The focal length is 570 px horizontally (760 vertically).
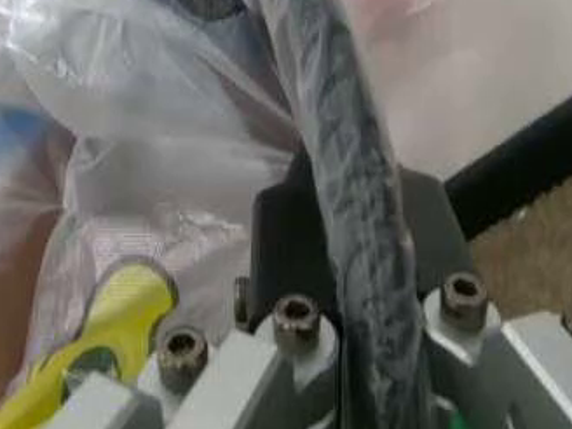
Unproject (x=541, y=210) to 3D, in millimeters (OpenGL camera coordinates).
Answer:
(199, 3, -444)

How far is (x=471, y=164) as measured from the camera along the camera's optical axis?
438mm

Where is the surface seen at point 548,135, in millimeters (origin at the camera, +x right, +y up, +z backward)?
(197, 45, -425)

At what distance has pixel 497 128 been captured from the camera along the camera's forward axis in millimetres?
421

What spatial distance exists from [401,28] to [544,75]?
0.363 ft

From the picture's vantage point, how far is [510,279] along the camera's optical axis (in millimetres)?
438

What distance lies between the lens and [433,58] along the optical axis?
0.39 metres

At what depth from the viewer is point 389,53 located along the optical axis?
384mm

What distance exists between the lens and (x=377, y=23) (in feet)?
1.08

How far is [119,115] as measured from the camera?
0.17 metres

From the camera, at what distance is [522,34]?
0.39 metres

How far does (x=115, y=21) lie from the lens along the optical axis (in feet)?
0.54

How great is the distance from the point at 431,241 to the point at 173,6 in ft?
0.31

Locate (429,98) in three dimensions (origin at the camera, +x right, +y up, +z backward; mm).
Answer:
(104, 63, -406)
